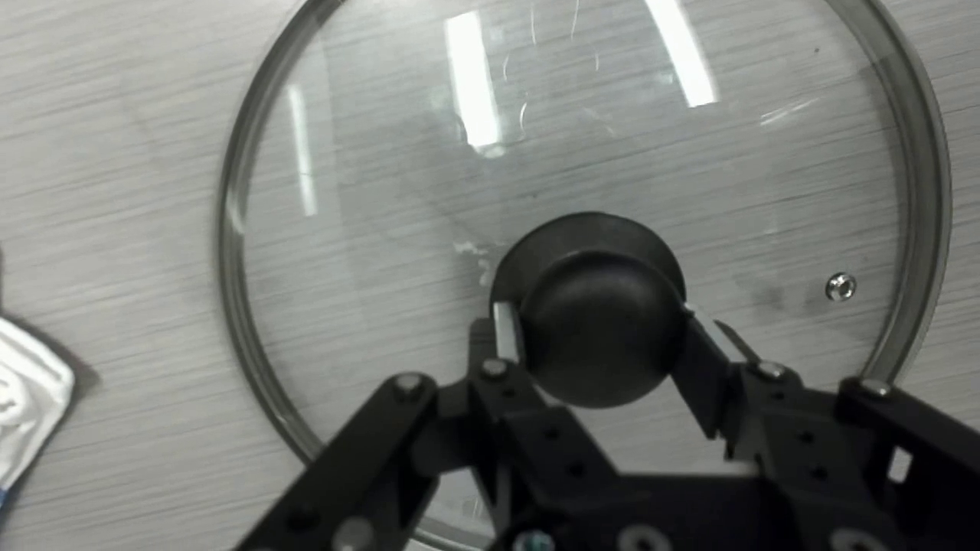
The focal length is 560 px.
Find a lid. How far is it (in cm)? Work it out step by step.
Location: (450, 121)
Edge pixels: (219, 242), (944, 143)
Size in the image = √((944 − 219)² + (242 − 143)²) = 732 px
Real size ≈ 24.9 cm
Depth = focal length × real size ÷ size in the image = 560 × 24.9 ÷ 732 = 19.0 cm
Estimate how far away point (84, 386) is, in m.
0.222
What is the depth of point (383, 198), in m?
0.199
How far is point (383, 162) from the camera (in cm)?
19.5
